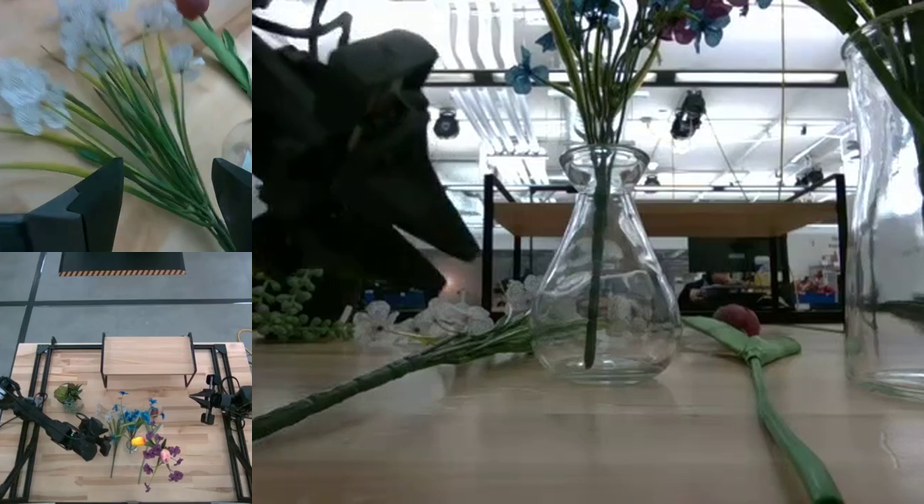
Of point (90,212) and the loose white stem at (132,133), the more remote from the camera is the loose white stem at (132,133).
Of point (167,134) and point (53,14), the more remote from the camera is point (53,14).
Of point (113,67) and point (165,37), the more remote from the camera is point (165,37).
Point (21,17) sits 0.22 m from the camera.
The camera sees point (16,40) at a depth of 0.21 m.
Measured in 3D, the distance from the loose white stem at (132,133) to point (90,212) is 0.12 m.
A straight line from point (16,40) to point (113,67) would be 0.09 m long.
